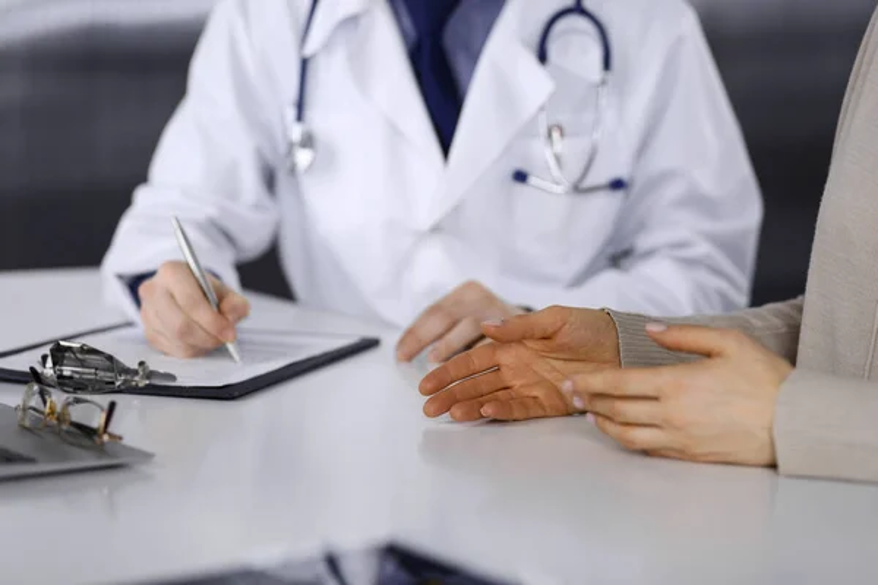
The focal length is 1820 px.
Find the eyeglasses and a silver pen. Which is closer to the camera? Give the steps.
Eyeglasses: pixel (68, 416), depth: about 131.2 cm
Silver pen: pixel (201, 278), depth: about 166.8 cm
Compare the depths: 131.2 < 166.8
Closer to the camera: eyeglasses
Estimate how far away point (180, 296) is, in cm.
167.5
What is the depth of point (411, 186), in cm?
204.2
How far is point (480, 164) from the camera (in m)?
2.001
